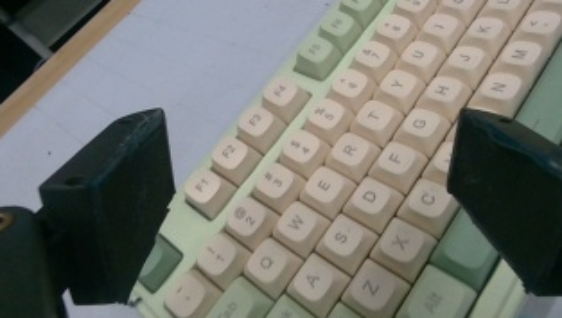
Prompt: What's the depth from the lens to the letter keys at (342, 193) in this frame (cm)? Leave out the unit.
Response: 15.4

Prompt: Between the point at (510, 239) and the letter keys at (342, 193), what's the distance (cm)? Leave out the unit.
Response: 7.7

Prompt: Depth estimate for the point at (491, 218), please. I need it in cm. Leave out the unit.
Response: 8.7

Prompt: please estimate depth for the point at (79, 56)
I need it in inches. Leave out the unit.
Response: 15.4

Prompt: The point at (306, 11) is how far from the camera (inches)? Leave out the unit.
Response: 10.8

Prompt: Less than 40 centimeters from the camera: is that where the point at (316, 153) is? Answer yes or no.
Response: yes

